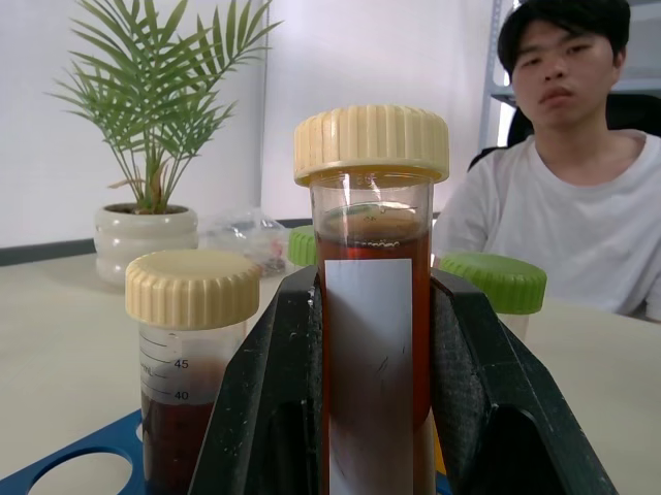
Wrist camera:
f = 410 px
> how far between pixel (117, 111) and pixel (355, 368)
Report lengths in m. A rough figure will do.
0.37
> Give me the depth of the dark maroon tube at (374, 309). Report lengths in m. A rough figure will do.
0.08
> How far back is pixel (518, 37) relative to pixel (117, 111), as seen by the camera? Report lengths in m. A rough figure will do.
0.34
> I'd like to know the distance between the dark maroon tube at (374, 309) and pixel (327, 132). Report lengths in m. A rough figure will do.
0.03
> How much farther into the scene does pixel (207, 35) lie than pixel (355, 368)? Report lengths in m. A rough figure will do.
0.32
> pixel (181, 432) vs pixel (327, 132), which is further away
pixel (181, 432)
